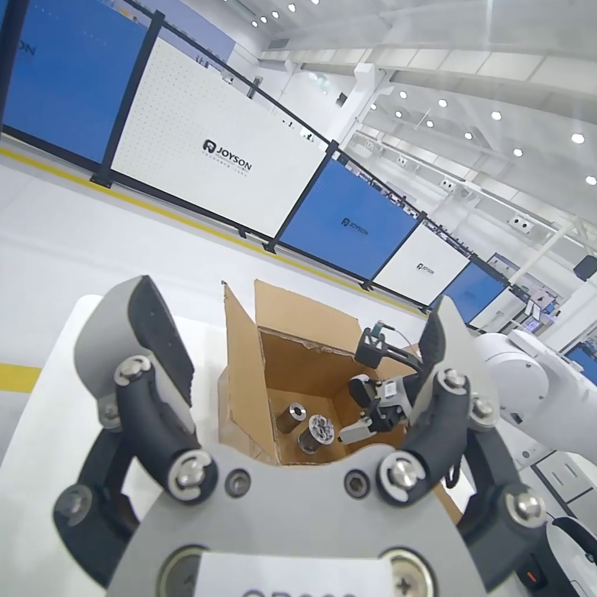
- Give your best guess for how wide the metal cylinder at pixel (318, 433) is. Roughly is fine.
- 5 centimetres
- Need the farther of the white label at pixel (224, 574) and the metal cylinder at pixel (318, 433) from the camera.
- The metal cylinder
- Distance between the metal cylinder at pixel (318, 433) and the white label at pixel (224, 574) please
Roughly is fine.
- 53 centimetres
